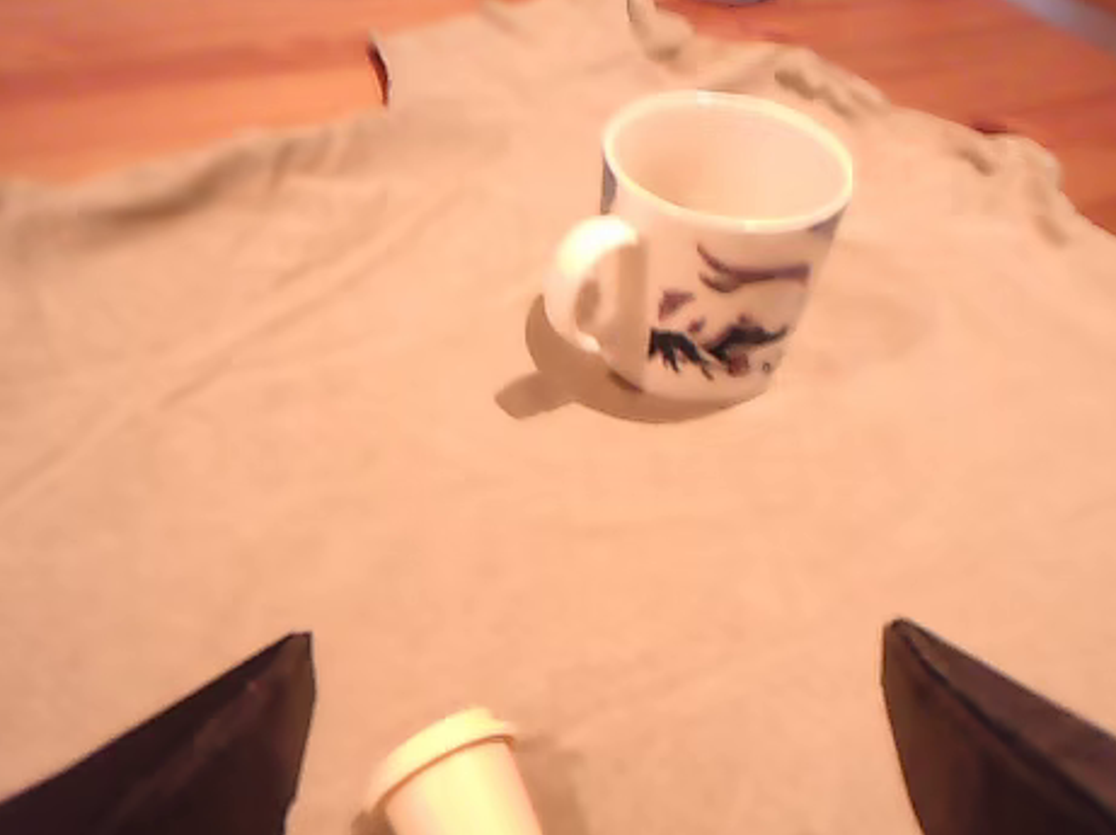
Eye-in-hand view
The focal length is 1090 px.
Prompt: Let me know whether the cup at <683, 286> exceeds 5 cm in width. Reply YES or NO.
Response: YES

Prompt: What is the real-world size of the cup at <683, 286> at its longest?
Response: 108 mm

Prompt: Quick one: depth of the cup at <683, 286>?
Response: 344 mm

